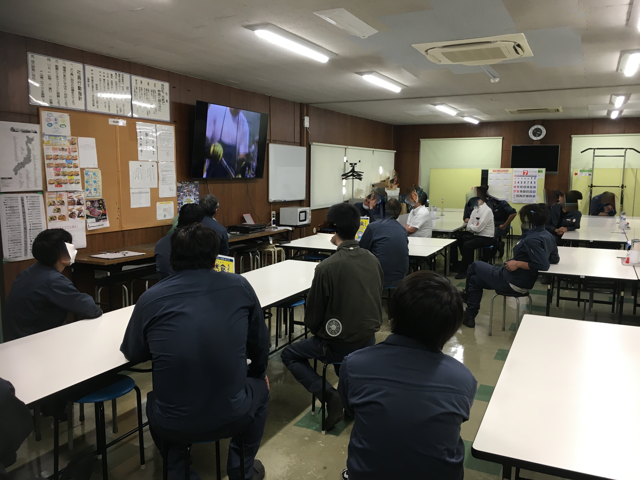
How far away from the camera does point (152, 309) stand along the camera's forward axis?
6.11ft

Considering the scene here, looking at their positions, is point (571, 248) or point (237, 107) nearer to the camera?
point (571, 248)

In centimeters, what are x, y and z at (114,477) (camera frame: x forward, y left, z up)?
(240, 106, -122)

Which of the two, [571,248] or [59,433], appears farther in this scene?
[571,248]

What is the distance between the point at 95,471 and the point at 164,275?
148 cm

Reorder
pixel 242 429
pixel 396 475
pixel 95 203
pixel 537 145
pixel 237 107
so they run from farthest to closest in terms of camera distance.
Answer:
pixel 537 145 → pixel 237 107 → pixel 95 203 → pixel 242 429 → pixel 396 475

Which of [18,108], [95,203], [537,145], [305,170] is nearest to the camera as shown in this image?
[18,108]

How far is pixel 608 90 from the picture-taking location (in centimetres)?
659

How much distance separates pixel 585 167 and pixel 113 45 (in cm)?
988

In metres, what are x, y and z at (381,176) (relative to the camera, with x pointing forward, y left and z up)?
(11.28, -1.49, 1.53)

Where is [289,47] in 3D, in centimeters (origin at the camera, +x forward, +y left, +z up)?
(424, 28, 176)

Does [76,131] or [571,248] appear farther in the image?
[571,248]

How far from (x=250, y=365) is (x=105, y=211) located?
3.26 meters

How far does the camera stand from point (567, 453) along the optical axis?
145 cm

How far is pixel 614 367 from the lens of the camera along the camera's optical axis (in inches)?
82.6

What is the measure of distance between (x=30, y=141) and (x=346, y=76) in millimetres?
3490

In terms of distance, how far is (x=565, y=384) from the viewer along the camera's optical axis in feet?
6.28

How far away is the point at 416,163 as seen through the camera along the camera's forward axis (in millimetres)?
12016

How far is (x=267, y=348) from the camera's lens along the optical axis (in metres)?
2.23

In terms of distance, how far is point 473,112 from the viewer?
30.5 ft

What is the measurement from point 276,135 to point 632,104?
6.07 metres

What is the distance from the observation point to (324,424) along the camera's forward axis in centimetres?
285

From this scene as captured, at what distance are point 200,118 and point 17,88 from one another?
2.08 meters
